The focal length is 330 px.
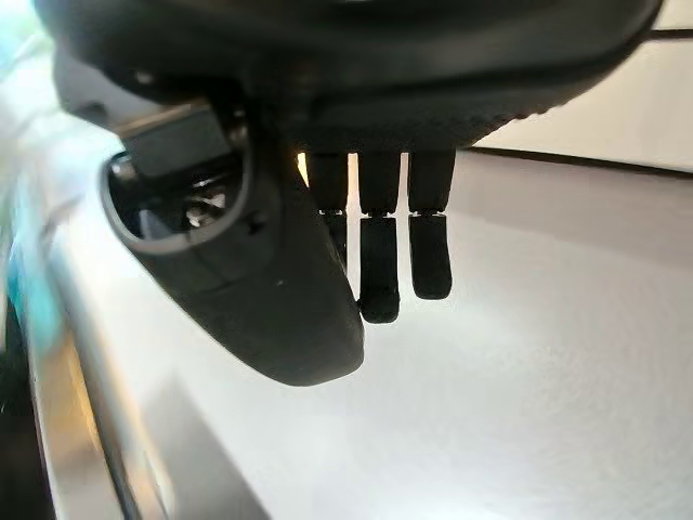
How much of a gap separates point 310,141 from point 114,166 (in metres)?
0.034

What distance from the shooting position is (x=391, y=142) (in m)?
0.070

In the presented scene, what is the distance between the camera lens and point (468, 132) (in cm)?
6.9

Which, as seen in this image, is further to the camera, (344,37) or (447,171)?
(447,171)

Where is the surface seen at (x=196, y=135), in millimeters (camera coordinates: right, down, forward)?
(-22, -20, 49)

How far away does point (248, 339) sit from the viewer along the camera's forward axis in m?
0.078

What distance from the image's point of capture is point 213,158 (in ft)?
0.173

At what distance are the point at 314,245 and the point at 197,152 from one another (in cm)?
2.9

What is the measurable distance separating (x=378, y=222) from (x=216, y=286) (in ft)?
0.303

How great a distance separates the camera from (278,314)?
7.5 cm

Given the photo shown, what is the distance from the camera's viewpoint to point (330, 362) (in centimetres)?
9.8

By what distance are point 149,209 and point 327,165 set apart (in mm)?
79

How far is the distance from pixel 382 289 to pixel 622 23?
102 millimetres

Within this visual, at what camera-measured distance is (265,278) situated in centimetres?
6.5

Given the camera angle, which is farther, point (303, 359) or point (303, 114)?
point (303, 359)

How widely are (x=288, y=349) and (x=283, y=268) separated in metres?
0.028

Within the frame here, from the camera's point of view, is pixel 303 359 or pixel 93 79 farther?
pixel 303 359

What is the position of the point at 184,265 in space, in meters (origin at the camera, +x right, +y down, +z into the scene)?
(-0.027, -0.001, 0.056)

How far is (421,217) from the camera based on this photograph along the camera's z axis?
0.459ft

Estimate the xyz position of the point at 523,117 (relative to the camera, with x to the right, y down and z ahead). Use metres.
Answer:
(0.035, -0.030, 0.065)

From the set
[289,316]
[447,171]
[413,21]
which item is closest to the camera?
[413,21]

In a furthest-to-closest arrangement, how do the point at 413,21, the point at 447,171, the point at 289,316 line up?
the point at 447,171
the point at 289,316
the point at 413,21

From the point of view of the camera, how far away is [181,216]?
57 millimetres
